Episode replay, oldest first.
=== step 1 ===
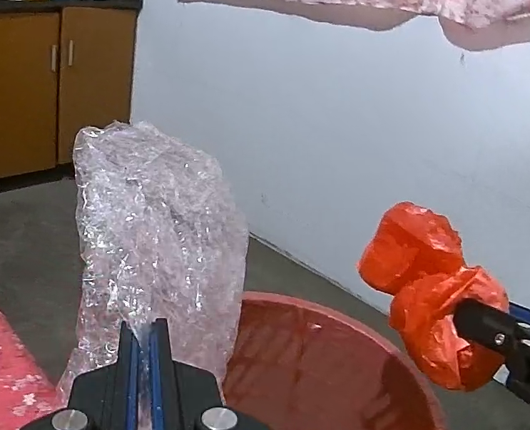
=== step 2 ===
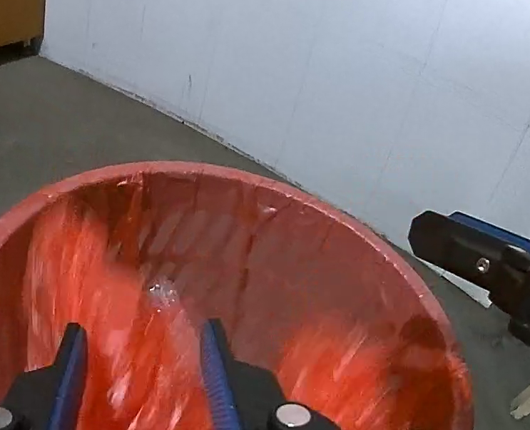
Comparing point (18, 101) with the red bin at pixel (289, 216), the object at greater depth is point (18, 101).
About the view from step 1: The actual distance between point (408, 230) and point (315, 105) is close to 1.13 m.
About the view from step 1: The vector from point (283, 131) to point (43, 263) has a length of 0.86 m.
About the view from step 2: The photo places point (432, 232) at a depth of 0.16 m.
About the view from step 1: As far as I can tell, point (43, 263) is 1.19 m from the camera.
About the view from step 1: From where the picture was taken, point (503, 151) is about 1.01 m away.
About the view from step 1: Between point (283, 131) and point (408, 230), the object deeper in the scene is point (283, 131).
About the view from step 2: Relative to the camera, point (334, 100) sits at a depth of 1.14 m.
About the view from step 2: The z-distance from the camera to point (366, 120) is 1.12 m.
